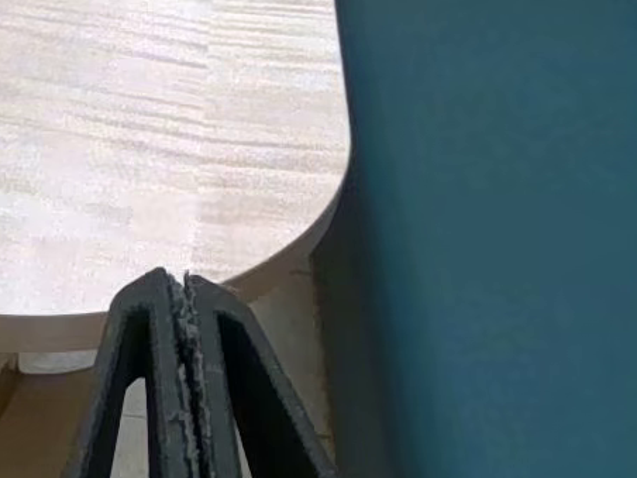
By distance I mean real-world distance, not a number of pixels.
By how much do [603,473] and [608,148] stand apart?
44.9cm

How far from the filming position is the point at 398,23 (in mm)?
1204

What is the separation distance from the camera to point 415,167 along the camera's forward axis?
967 mm

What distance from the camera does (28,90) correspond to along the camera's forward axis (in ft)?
1.377

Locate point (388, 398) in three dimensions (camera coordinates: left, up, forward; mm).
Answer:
(-54, -133, 775)

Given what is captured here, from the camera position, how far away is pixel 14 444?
3.376 feet

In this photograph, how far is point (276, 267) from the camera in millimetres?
369

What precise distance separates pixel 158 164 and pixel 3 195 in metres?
0.071

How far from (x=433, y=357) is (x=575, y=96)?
0.482 meters

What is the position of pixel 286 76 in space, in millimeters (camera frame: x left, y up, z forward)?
(19, 80, 473)

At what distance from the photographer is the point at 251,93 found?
45.5 cm

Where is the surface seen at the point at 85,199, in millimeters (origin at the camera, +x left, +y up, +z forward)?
(96, 17, 366)

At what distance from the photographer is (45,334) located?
31.8 cm

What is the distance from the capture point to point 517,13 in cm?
127.7

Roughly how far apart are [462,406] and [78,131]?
426mm

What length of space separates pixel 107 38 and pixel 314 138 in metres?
0.126

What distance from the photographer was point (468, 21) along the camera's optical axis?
48.70 inches

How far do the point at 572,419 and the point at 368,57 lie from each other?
1.781 feet
